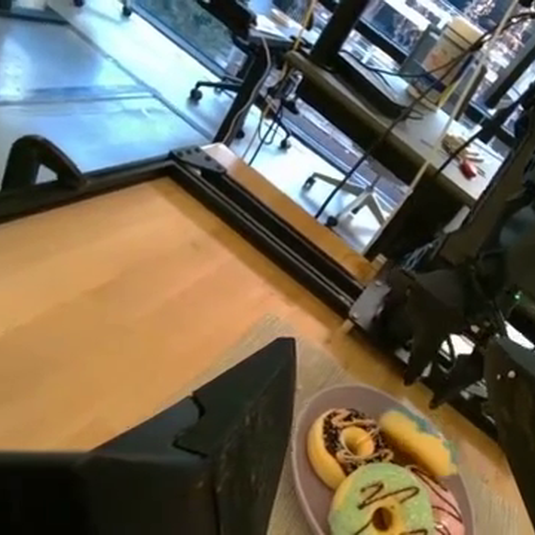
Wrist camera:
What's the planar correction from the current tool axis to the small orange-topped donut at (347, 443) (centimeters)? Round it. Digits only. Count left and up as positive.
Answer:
(0, -24)
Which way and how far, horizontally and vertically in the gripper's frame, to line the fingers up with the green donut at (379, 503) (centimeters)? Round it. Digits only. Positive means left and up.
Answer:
(-2, -25)
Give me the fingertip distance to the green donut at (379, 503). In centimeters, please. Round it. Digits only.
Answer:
32
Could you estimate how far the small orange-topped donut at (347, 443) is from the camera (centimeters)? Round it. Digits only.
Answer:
44
